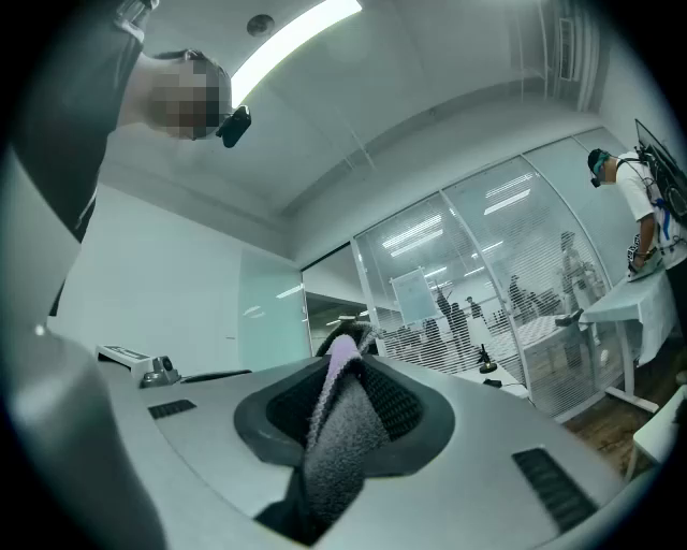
[request] the surface at 463,358 further than 2 meters from cam
[reply] No
[request] Find the depth of the surface at 224,356. I need it in metres.
[reply] 1.09
[request] Taking depth into account, what's the distance between the surface at 400,331 and the surface at 366,168 (metres)?
[reply] 2.08
